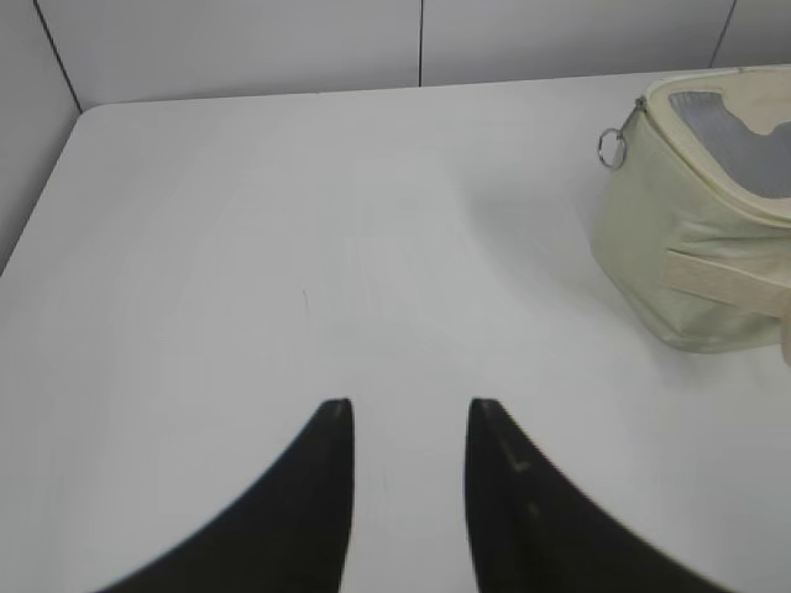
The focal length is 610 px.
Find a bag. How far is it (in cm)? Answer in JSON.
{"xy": [692, 234], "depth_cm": 39.1}
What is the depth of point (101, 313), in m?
0.50
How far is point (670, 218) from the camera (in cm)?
40.4
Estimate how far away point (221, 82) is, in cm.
73.9
